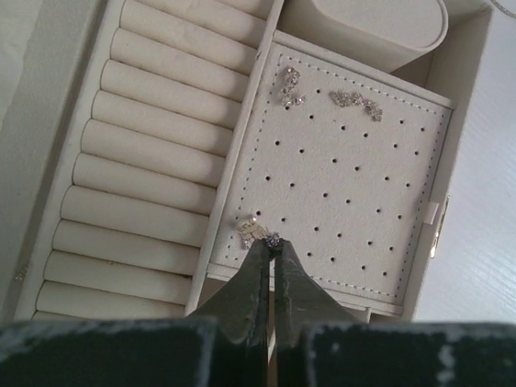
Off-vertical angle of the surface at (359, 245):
89°
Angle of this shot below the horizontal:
79°
